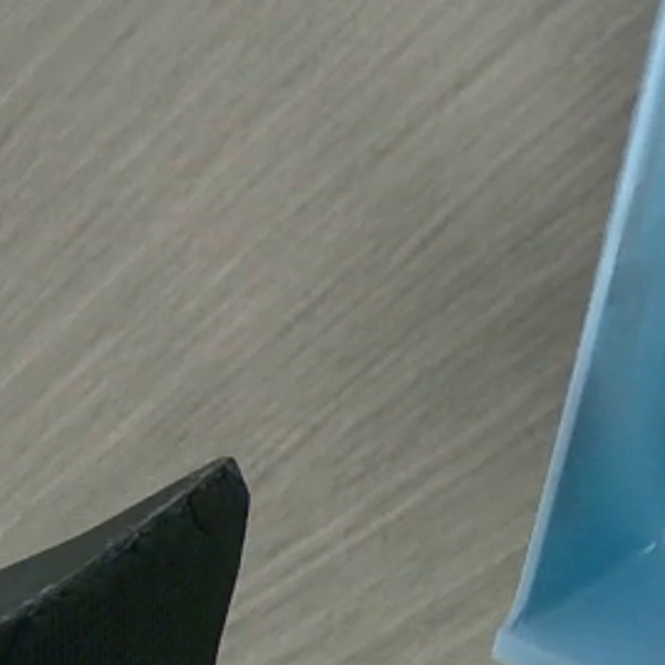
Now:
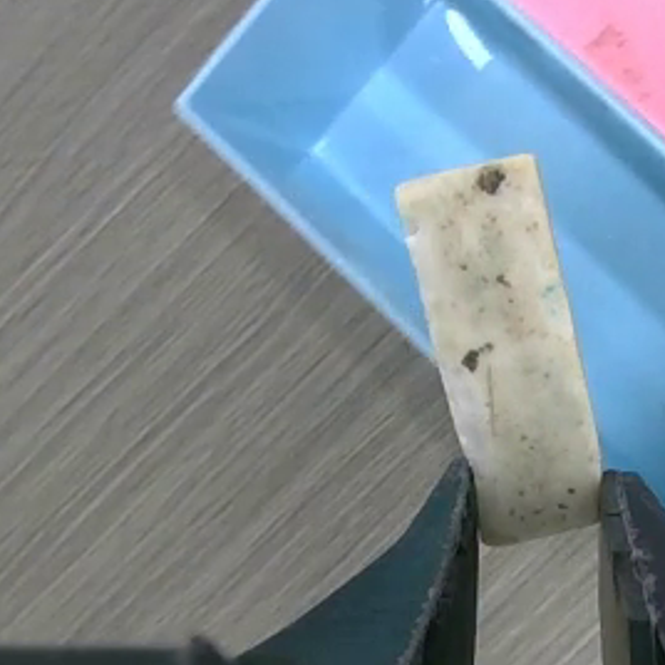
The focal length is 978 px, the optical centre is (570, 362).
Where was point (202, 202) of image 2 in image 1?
[500, 537]
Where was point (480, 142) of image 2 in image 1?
out of view
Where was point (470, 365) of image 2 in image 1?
moved
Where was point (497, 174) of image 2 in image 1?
moved
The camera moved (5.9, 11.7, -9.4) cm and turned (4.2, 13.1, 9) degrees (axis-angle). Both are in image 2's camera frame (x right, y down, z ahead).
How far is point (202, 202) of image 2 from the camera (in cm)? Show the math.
Match in image 1: (500, 537)
Lens distortion: small
Corrected for the turn = (500, 537) rotated by (-4.2, -13.1, -9) degrees = (302, 649)
Disparity in y = 649 - 202 = 447 px
Pixels from centre = 649 - 362 = 287 px
Depth = (focal length · move down - pixels from centre · move ahead) / disparity = (978 · 11.7 - 287 · (-9.4)) / 447 = (11442.6 - (-2697.8)) / 447 = 14140.4 / 447 = 31.6 cm
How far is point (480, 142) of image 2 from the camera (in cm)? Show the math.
Match in image 1: out of view, so can't triangulate
Depth by eye ≈ 30.0 cm
